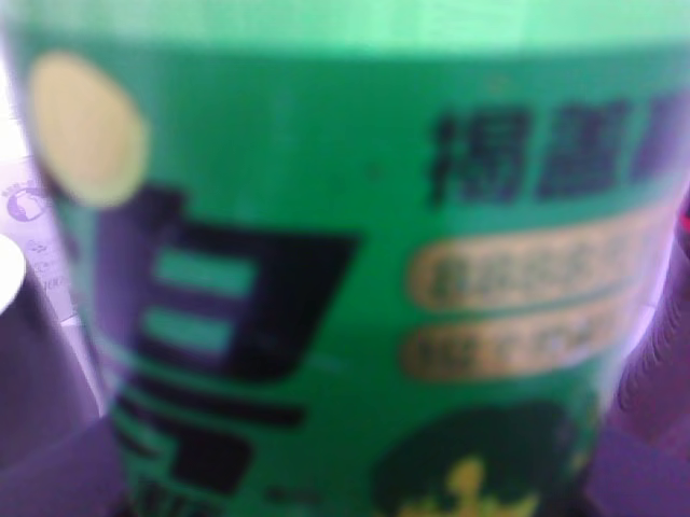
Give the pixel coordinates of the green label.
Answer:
[345,270]

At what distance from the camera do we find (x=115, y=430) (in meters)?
0.073

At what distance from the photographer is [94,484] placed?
0.201 ft

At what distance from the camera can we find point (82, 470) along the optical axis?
64mm

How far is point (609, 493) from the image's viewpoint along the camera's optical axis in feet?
0.186

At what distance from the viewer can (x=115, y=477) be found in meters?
0.063

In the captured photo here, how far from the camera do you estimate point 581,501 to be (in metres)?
0.055

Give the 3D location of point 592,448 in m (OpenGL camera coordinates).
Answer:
(0.031, -0.026, -0.067)

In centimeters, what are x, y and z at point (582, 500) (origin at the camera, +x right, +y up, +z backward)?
(2.4, -2.7, -5.6)

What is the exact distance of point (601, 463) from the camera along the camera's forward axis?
0.211ft

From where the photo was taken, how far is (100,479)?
0.062 meters
